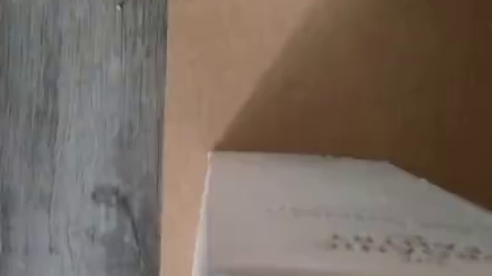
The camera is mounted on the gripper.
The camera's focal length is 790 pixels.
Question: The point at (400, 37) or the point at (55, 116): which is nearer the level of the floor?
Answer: point at (55, 116)

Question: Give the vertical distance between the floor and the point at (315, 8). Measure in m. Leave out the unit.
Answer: 0.073

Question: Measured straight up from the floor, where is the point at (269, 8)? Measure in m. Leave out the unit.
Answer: 0.073

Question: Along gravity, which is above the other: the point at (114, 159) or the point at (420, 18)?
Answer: point at (420, 18)

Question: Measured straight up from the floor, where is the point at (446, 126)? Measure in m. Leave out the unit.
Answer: 0.075

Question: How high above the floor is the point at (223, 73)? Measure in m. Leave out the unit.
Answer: 0.072

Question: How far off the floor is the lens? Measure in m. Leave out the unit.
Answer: 0.361

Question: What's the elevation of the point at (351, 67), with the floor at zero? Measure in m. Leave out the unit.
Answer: 0.074

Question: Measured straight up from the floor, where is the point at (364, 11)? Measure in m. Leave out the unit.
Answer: 0.074

